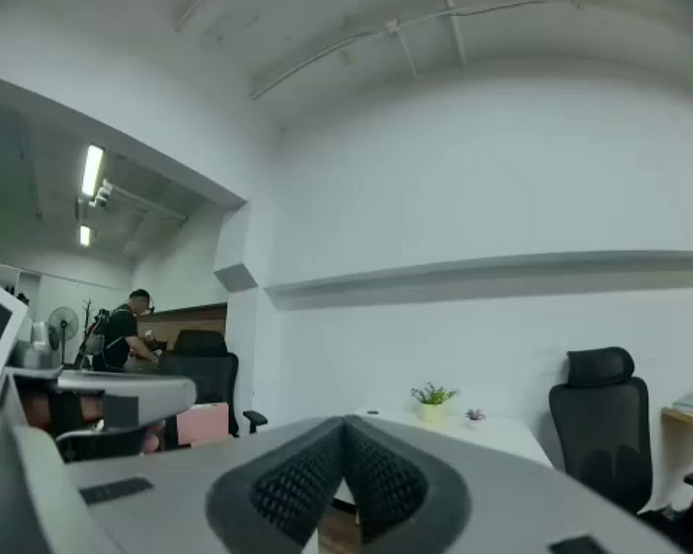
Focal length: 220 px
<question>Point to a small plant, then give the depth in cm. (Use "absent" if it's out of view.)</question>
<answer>432,400, 87 cm</answer>
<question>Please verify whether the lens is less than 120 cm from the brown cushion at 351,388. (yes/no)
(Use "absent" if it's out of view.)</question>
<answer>absent</answer>
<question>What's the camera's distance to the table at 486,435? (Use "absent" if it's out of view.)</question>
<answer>The table at 486,435 sits about 62 cm away.</answer>
